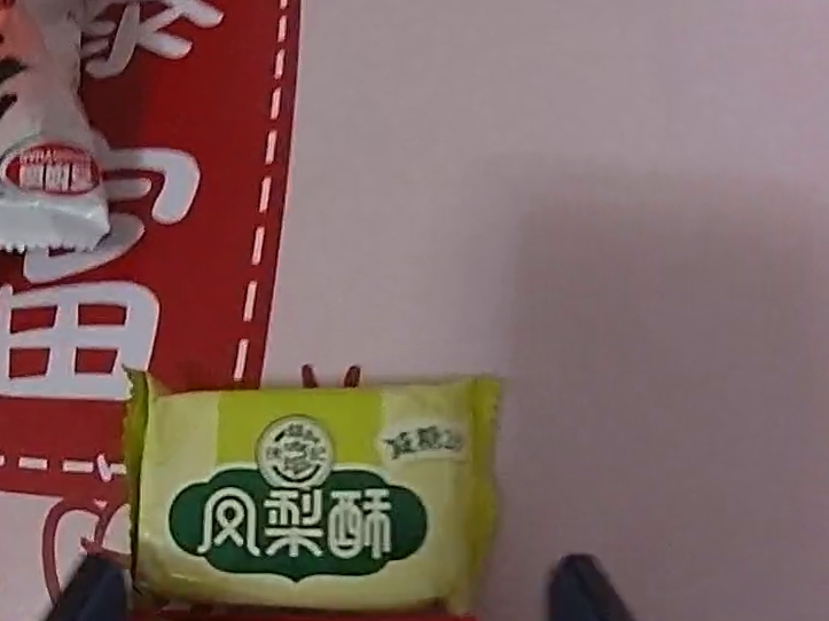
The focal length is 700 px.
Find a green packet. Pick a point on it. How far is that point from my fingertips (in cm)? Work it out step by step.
Where the fingertips would meet: pixel (343, 570), depth ~ 12.9 cm
Green packet: pixel (331, 501), depth ~ 12.0 cm
Ahead = object depth - fingertip depth = 12.0 - 12.9 = -0.9 cm
Right of the fingertips ~ -0.2 cm
Down from the fingertips ~ -1.5 cm
Total distance = sqrt(ahead**2 + right**2 + down**2) = sqrt((-0.9)**2 + (-0.2)**2 + (-1.5)**2) = 1.8 cm
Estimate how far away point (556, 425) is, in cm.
14.0
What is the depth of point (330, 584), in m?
0.12
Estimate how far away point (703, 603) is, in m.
0.13
